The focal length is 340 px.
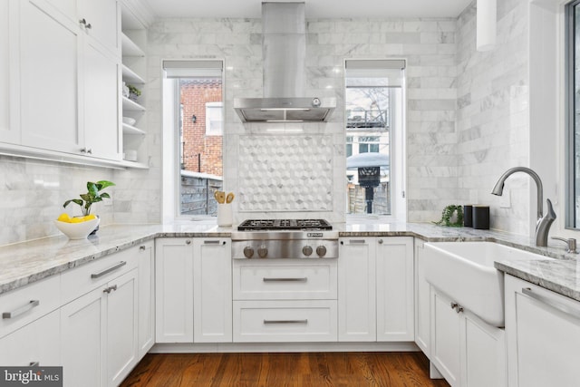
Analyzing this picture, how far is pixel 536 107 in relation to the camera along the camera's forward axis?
216 centimetres

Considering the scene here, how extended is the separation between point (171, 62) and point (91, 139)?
1294 millimetres

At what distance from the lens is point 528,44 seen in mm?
2178

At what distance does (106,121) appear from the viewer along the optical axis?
2.41 m

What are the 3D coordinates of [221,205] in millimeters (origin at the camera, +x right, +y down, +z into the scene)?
(-581, 100, 2910)

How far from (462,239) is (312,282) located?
108 cm

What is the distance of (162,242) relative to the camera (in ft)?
8.33

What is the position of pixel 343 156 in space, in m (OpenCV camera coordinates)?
(0.49, -0.34, 3.17)

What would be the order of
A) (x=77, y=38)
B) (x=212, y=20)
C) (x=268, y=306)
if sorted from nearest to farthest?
(x=77, y=38) < (x=268, y=306) < (x=212, y=20)

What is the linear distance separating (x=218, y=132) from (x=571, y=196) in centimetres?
280

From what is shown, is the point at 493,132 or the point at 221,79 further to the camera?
the point at 221,79

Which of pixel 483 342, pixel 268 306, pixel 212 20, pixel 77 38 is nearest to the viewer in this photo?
pixel 483 342

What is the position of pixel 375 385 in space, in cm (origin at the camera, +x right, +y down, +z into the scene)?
(55, 122, 218)

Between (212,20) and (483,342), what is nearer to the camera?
(483,342)

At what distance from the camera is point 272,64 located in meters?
2.87

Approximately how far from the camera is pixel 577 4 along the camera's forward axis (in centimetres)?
203

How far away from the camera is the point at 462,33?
3.07 meters

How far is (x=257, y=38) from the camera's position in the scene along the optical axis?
315cm

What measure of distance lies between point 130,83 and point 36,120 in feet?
5.25

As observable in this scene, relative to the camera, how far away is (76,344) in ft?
5.13

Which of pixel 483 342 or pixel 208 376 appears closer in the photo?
pixel 483 342

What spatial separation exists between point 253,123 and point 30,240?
189cm

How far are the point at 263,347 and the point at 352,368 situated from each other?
0.68 meters
